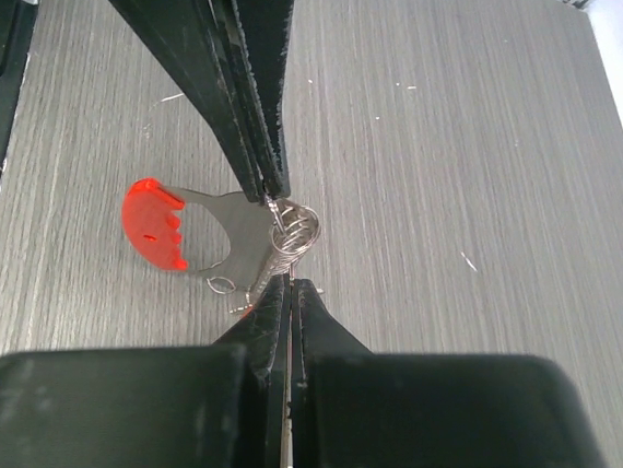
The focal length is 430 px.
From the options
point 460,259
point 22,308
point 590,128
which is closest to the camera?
point 22,308

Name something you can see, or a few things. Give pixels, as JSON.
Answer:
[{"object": "red-headed key", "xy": [152, 224]}]

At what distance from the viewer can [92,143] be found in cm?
28.8

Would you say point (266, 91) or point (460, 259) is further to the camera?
point (460, 259)

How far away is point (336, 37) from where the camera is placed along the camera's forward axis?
420mm

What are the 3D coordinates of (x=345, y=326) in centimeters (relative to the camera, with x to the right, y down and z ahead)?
(2.6, 7.0, 32.7)

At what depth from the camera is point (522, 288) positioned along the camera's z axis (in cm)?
42.1

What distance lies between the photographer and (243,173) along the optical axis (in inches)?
5.37

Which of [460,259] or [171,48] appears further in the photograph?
[460,259]

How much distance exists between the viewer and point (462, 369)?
34mm

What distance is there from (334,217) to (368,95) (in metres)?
0.139

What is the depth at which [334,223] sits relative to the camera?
35.2cm

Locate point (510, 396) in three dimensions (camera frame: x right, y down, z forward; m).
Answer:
(0.015, 0.012, 0.032)

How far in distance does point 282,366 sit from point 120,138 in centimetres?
27.4

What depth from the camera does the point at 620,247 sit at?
511 millimetres

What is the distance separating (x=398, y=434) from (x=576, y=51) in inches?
29.40

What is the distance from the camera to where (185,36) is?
0.318ft

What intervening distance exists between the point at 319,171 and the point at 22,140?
214 millimetres
